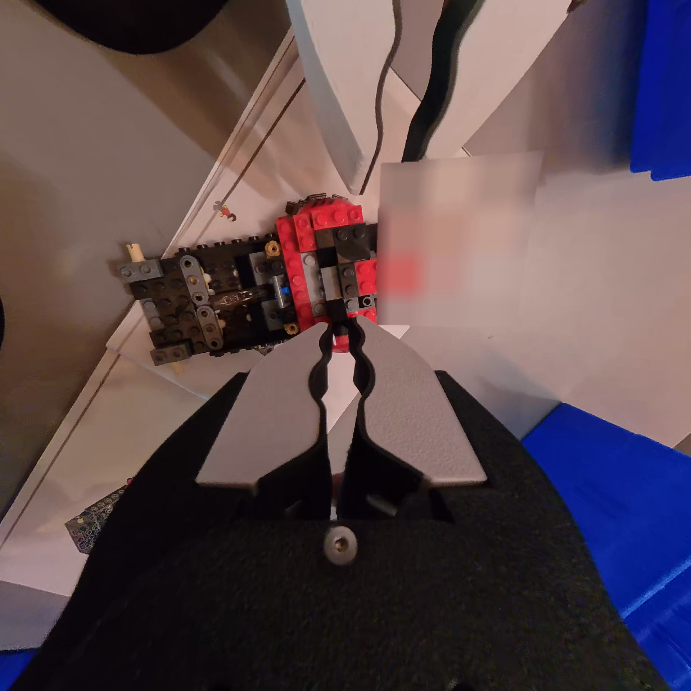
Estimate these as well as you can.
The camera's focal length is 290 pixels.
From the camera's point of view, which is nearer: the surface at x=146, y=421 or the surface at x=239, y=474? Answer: The surface at x=239, y=474.
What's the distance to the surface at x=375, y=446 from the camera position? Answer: About 7.0 cm.
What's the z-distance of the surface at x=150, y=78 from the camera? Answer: About 12.2 cm.
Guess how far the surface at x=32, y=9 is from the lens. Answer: About 11.0 cm.
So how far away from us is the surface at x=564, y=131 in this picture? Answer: About 15.7 cm.
